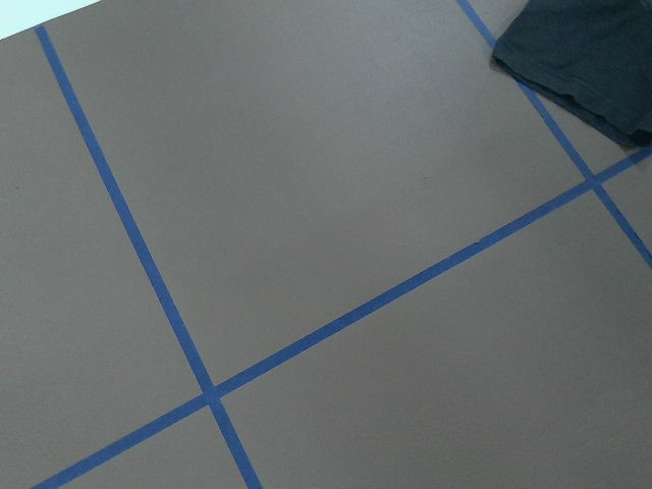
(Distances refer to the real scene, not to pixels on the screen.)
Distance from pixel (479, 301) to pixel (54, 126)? 0.421m
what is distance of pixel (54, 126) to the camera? 0.441m
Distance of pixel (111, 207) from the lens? 0.424m
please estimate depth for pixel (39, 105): 0.446m
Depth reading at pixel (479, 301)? 0.420m
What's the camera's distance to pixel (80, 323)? 0.397m
